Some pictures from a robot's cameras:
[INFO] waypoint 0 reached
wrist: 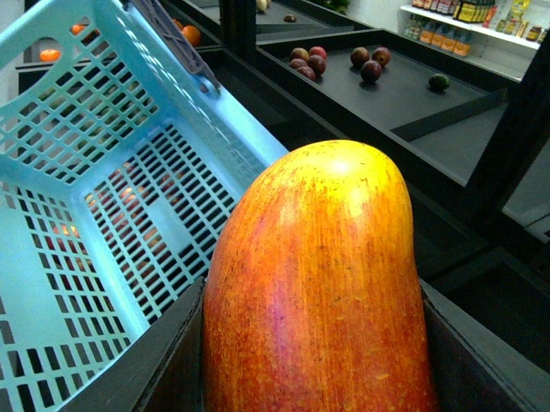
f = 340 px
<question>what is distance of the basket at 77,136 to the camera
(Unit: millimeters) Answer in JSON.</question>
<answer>{"result_mm": 481}</answer>
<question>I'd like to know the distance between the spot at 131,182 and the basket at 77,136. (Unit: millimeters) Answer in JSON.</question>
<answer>{"result_mm": 99}</answer>
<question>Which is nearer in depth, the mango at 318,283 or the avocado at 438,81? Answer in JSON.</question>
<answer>{"result": "mango"}</answer>
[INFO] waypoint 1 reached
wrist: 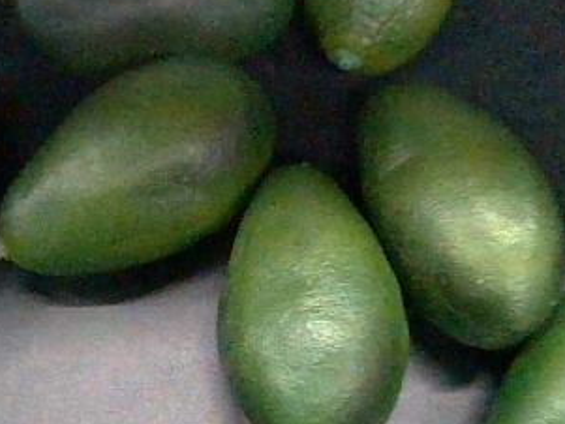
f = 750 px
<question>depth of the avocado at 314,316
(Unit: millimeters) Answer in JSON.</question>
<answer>{"result_mm": 199}</answer>
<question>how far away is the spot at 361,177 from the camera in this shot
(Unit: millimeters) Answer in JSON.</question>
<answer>{"result_mm": 247}</answer>
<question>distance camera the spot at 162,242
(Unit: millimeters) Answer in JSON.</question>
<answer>{"result_mm": 222}</answer>
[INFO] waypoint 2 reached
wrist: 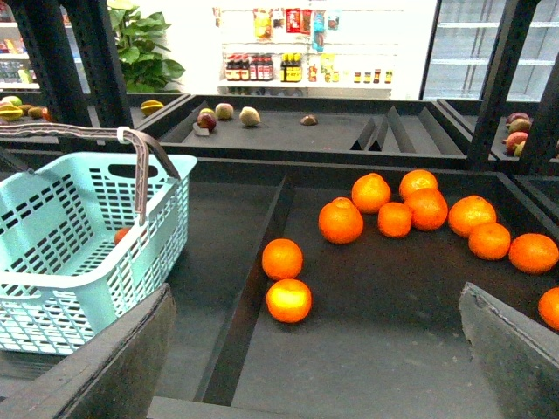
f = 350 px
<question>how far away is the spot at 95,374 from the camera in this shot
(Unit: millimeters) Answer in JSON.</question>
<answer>{"result_mm": 67}</answer>
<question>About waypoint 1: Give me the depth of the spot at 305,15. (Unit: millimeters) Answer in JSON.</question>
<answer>{"result_mm": 286}</answer>
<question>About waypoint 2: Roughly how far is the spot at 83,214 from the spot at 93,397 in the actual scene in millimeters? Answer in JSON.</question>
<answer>{"result_mm": 763}</answer>
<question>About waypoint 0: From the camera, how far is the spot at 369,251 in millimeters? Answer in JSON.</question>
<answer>{"result_mm": 75}</answer>
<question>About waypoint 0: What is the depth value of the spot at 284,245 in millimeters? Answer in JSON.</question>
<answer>{"result_mm": 75}</answer>
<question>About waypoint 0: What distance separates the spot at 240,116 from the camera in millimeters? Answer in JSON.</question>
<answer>{"result_mm": 246}</answer>
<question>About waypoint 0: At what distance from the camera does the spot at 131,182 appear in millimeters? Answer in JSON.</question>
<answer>{"result_mm": 489}</answer>
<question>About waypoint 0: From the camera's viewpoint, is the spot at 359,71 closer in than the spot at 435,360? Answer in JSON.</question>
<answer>{"result": false}</answer>
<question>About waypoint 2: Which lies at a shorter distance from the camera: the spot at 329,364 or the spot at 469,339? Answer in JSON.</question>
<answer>{"result": "spot at 469,339"}</answer>
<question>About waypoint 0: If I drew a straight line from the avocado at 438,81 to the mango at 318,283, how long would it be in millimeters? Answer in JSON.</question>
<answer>{"result_mm": 1458}</answer>
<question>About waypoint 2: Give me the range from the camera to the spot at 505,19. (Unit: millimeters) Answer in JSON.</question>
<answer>{"result_mm": 774}</answer>
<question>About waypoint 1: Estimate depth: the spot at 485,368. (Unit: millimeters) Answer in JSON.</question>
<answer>{"result_mm": 246}</answer>
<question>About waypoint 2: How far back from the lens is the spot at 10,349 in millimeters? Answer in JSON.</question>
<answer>{"result_mm": 489}</answer>
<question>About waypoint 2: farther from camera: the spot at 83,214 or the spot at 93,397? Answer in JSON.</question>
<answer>{"result": "spot at 83,214"}</answer>
